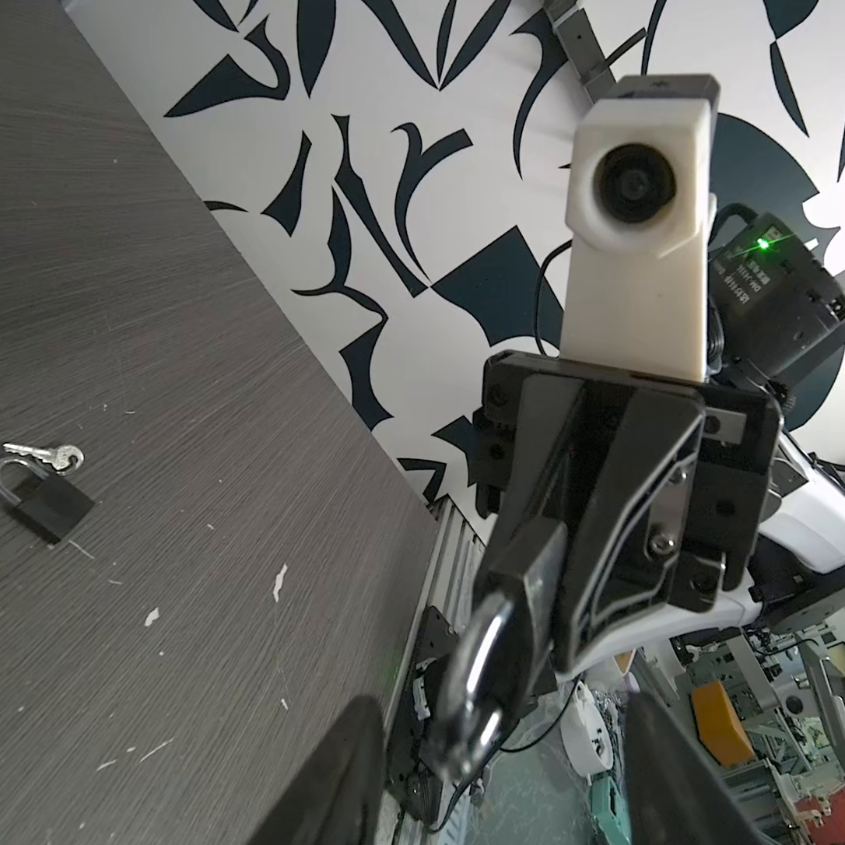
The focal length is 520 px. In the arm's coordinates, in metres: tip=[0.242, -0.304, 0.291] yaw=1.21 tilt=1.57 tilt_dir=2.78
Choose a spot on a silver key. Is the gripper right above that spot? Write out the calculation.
Silver key: at (62, 456)
Going straight down, the gripper lands at: (493, 729)
Gap right in the image ≈ -0.092 m
Gap up in the image ≈ 0.227 m
Image right, in the arm's axes = (cos(yaw), sin(yaw)) = (cos(1.21), sin(1.21)) = (0.353, 0.936)
Image up, in the arm's axes = (-sin(yaw), cos(yaw)) = (-0.936, 0.353)
Move = gap right · image right + gap up · image up = -0.092 · (0.353, 0.936) + 0.227 · (-0.936, 0.353) = (-0.245, -0.006) m
New position = tip + move = (0.242, -0.304) + (-0.245, -0.006) = (-0.003, -0.310) m
Distance to move = √((-0.245)² + (-0.006)²) = 0.245 m
Lined up (within 0.02 m)? 0.245 ≥ 0.02, so no
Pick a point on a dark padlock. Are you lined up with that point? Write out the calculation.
Dark padlock: at (47, 501)
Going straight down, the gripper lands at: (493, 729)
Gap right in the image ≈ -0.078 m
Gap up in the image ≈ 0.194 m
Image right, in the arm's axes = (cos(yaw), sin(yaw)) = (cos(1.21), sin(1.21)) = (0.353, 0.936)
Image up, in the arm's axes = (-sin(yaw), cos(yaw)) = (-0.936, 0.353)
Move = gap right · image right + gap up · image up = -0.078 · (0.353, 0.936) + 0.194 · (-0.936, 0.353) = (-0.209, -0.005) m
New position = tip + move = (0.242, -0.304) + (-0.209, -0.005) = (0.033, -0.309) m
Distance to move = √((-0.209)² + (-0.005)²) = 0.209 m
Lined up (within 0.02 m)? 0.209 ≥ 0.02, so no
